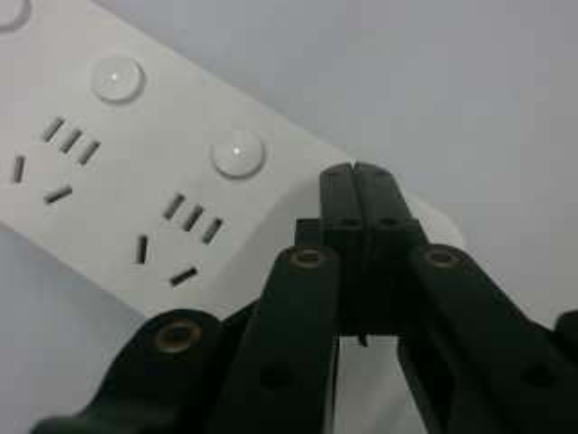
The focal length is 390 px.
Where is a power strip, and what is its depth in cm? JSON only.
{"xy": [123, 136], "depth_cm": 11.3}
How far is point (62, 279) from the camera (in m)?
0.133
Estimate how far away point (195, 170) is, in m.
0.113
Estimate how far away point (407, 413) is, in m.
0.130
